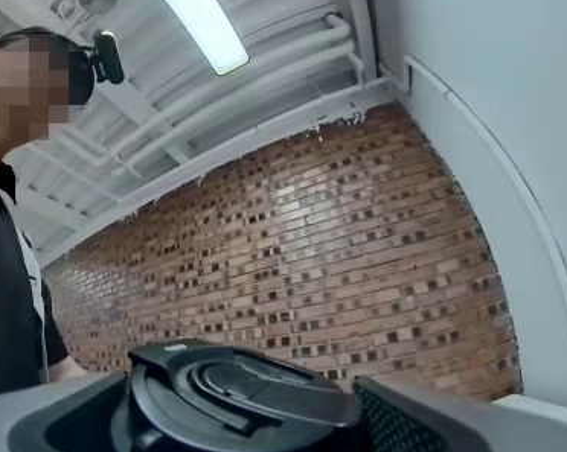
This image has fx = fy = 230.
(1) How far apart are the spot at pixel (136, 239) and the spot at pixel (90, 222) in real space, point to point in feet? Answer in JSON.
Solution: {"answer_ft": 3.4}
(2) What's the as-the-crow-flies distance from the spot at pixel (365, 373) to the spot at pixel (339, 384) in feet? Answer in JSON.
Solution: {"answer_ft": 0.4}
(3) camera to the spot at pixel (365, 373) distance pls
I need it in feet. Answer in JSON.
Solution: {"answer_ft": 2.8}
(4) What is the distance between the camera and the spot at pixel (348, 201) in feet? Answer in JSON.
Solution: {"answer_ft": 4.1}
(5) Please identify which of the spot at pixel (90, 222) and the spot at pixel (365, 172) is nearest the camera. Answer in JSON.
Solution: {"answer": "spot at pixel (365, 172)"}
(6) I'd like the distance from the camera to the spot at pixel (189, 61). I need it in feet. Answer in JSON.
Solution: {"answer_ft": 4.5}
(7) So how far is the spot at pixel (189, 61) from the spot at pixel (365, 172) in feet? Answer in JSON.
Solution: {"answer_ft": 4.5}
